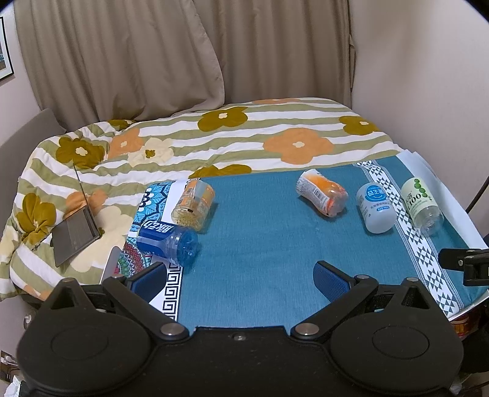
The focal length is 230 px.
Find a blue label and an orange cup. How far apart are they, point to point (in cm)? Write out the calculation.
Blue label: at (376, 193), depth: about 34.3 cm
Orange cup: at (322, 197), depth: about 37.1 cm
Gap across the image: about 9.5 cm
Depth gap = 37.1 - 34.3 = 2.8 cm
Total distance = sqrt(gap across the image^2 + depth gap^2) = sqrt(9.5^2 + 2.8^2) = 9.9 cm
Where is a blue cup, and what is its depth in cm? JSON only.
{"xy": [166, 241], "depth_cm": 32.8}
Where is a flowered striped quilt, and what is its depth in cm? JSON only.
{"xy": [214, 137], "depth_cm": 103.3}
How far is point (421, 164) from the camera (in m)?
0.425
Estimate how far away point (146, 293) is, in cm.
11.4
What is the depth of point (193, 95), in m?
1.304
